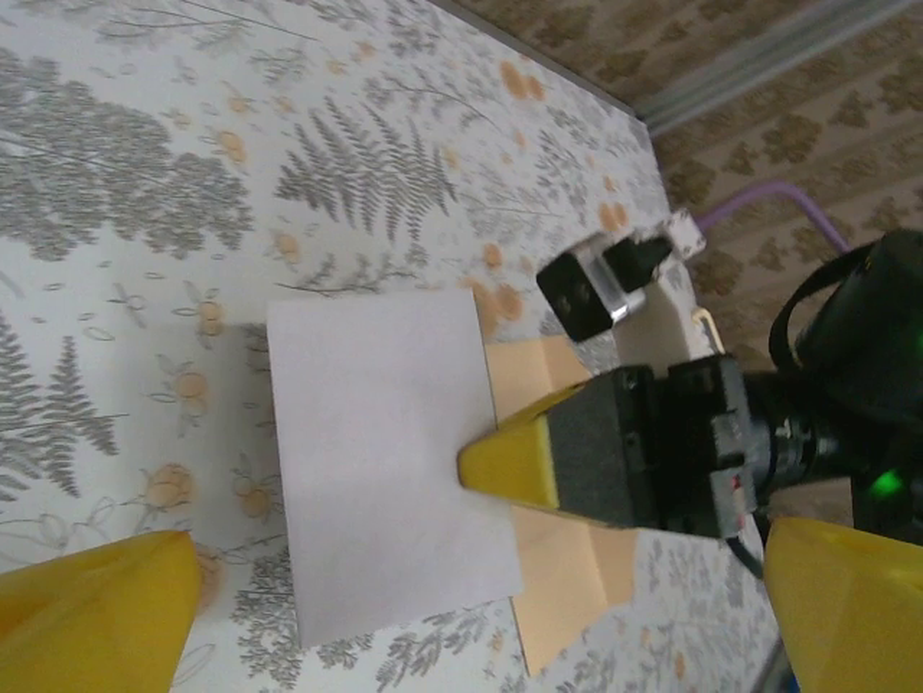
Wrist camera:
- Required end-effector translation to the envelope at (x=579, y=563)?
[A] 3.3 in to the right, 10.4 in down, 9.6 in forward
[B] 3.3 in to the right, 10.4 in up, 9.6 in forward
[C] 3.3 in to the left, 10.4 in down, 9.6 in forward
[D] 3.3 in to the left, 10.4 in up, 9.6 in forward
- [A] 3.3 in to the right, 10.4 in down, 9.6 in forward
